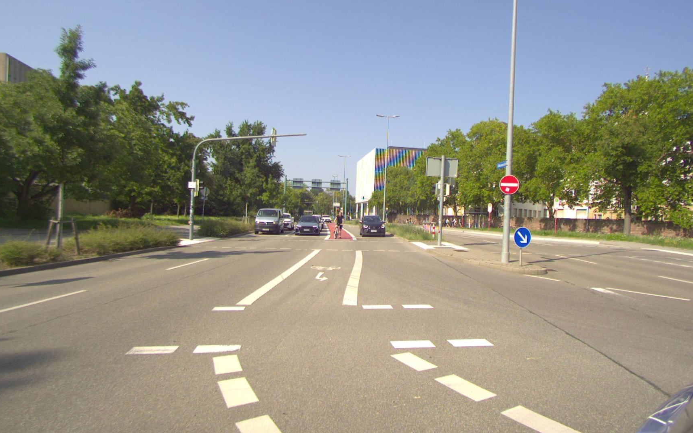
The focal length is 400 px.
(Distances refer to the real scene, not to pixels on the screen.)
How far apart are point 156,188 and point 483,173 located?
5197 centimetres

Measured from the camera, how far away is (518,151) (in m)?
57.0

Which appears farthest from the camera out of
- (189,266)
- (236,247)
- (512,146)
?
(512,146)

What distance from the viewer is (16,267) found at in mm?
9575

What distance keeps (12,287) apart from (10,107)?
1554 centimetres

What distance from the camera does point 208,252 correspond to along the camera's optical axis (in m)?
15.2

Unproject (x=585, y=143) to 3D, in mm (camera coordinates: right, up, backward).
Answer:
(31335, 9262, -53280)

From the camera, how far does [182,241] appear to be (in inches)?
774

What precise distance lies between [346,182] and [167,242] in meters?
53.5

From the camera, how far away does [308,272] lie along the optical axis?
10508mm

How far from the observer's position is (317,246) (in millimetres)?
18869

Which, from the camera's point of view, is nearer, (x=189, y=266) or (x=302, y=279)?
(x=302, y=279)

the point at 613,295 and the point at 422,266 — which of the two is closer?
the point at 613,295

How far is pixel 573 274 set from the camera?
35.3 ft

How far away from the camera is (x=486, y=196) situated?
6392 cm

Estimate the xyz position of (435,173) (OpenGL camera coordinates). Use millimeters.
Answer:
(4621, 2158, -21007)

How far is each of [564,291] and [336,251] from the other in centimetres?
992

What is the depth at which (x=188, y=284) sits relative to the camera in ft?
27.4

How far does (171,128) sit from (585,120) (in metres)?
49.7

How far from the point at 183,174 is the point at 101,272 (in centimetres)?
2652

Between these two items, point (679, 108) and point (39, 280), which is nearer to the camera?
point (39, 280)

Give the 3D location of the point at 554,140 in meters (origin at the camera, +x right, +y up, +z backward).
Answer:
(28.41, 9.93, -55.39)

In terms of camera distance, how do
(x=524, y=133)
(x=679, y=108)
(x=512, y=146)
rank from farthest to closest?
1. (x=512, y=146)
2. (x=524, y=133)
3. (x=679, y=108)
